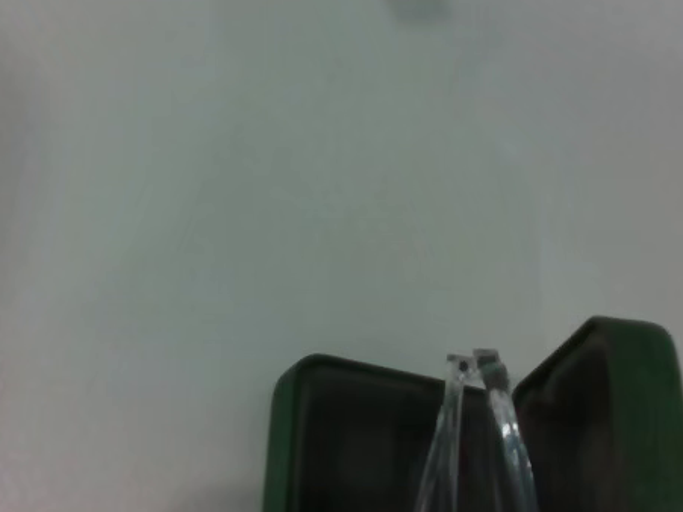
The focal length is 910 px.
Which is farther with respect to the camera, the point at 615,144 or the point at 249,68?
the point at 615,144

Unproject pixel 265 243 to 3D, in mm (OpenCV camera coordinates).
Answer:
(-22, -4, 266)

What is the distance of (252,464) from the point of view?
0.778ft

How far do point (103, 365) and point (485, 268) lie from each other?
0.423 feet

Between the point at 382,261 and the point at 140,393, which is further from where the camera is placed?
the point at 382,261

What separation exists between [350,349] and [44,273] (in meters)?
0.087

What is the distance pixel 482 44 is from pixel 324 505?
18.7cm

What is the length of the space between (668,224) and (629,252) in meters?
0.027

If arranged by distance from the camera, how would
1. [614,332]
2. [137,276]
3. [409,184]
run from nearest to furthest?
[614,332] → [137,276] → [409,184]

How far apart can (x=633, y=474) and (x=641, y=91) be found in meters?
0.227

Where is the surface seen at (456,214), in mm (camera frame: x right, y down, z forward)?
(38, -14, 304)

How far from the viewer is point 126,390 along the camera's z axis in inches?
9.09

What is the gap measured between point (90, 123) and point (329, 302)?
85mm

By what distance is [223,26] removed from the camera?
0.291 m

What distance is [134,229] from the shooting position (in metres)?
0.249

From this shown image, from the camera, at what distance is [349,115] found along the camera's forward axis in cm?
29.8

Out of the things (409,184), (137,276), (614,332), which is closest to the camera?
(614,332)

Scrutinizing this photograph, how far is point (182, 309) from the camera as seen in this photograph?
0.807ft

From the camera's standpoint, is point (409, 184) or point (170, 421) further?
point (409, 184)

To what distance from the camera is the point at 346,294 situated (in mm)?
271

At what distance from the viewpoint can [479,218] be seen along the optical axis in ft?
1.010

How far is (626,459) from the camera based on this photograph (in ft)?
0.615

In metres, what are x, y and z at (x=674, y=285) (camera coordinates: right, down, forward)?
(0.119, 0.010, 0.334)
